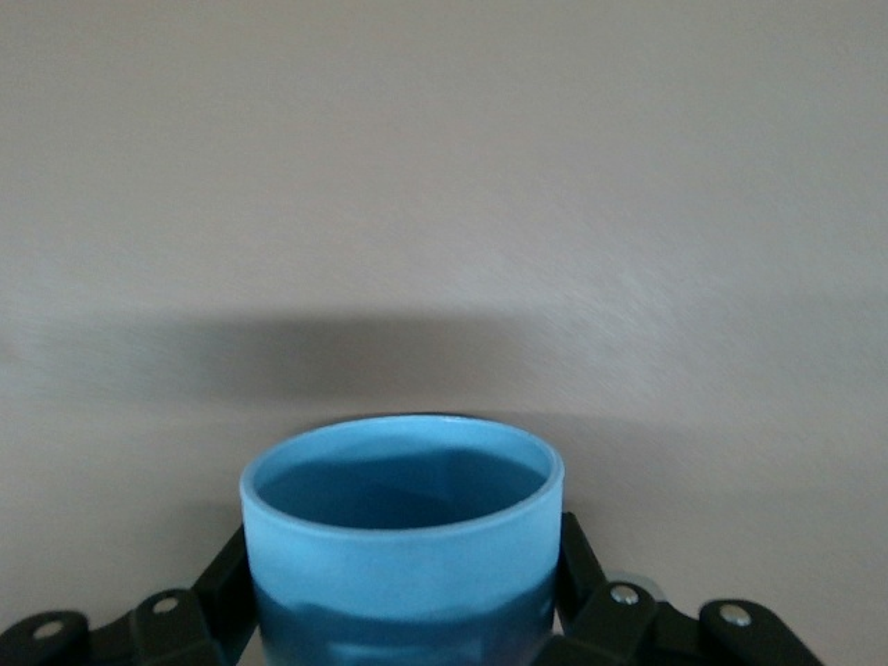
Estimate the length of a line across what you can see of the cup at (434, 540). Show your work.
Real size ≈ 6.9 cm
Opposite edges: (246, 540), (558, 540)
Size in pixels = 558 - 246 = 312 px
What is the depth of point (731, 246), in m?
0.178
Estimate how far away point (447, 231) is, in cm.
18.1
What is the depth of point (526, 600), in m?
0.114
